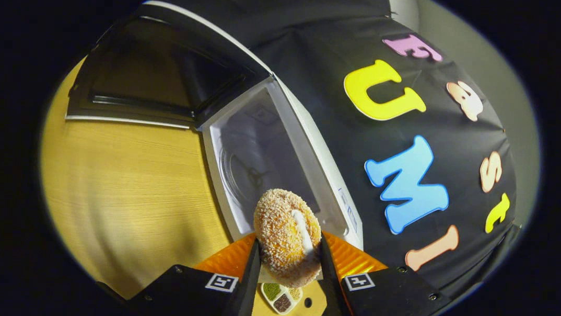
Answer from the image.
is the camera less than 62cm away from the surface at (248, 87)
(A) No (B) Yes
(B) Yes
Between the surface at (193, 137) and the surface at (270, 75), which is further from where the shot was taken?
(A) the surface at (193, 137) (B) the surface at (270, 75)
(A) the surface at (193, 137)
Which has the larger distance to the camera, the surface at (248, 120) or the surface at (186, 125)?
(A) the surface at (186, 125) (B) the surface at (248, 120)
(B) the surface at (248, 120)
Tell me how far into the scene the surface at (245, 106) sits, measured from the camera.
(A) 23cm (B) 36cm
(B) 36cm
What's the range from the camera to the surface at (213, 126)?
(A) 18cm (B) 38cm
(B) 38cm
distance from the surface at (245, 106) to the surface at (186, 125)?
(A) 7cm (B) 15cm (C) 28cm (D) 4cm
(B) 15cm
